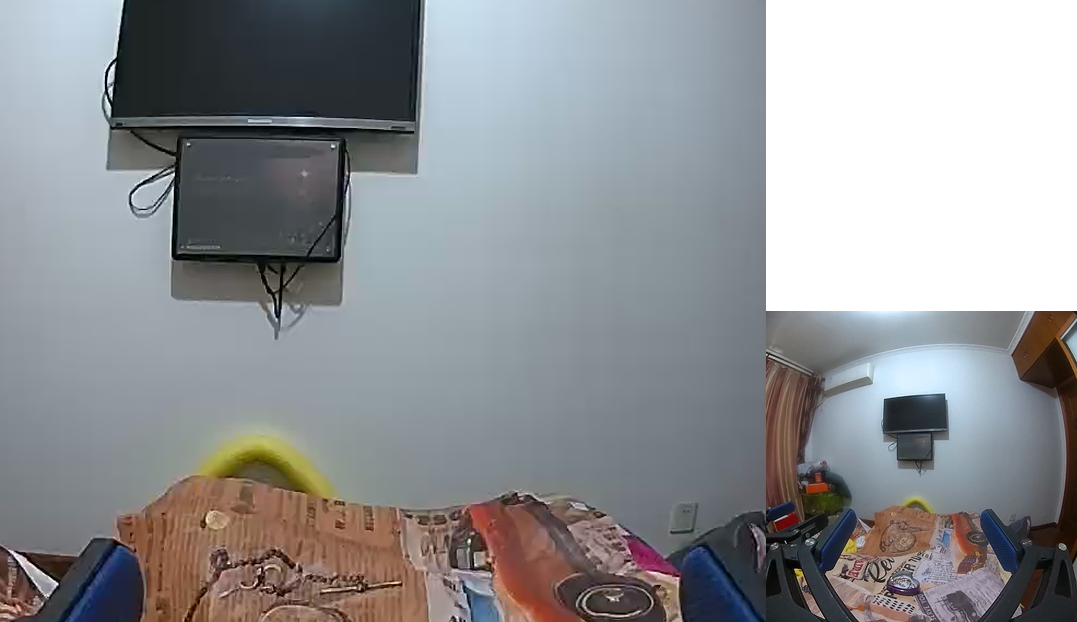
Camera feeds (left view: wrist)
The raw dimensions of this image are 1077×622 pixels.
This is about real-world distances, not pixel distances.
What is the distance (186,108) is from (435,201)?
0.637 m

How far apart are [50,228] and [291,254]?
62.3 centimetres

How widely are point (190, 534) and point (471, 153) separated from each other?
3.813ft

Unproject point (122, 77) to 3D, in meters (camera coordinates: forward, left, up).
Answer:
(1.437, 0.616, 0.557)

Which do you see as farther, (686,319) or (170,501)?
(686,319)

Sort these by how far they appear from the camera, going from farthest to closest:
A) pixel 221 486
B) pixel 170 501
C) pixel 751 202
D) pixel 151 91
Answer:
pixel 751 202 → pixel 151 91 → pixel 221 486 → pixel 170 501

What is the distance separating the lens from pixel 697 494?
1780 mm

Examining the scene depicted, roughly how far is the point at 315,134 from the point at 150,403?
2.498 feet

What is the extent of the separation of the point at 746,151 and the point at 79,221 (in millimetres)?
1816

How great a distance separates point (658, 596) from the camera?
0.812 meters

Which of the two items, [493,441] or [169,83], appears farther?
[493,441]

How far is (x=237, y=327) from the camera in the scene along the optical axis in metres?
1.593

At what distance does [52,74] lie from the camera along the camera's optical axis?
148.9cm

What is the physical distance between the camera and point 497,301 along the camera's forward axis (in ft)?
5.445

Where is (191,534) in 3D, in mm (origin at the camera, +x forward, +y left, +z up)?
(798, 246, -281)

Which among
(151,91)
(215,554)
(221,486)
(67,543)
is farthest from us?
(67,543)

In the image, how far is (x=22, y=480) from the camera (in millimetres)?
1546

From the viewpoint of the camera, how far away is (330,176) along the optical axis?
4.972 ft

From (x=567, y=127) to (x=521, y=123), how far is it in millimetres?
122

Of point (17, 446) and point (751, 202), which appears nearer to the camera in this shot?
point (17, 446)

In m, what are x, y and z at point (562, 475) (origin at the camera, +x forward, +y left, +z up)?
(1.721, -0.480, -0.437)

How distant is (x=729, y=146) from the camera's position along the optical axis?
1.701m

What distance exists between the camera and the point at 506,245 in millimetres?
1651
